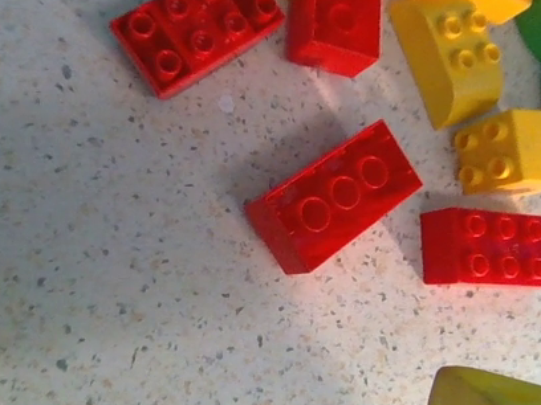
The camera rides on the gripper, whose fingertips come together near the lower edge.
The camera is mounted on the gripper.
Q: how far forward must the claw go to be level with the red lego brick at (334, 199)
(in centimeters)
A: ~10.6 centimeters.
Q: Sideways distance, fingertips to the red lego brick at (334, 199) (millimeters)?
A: Right: 48 millimeters.
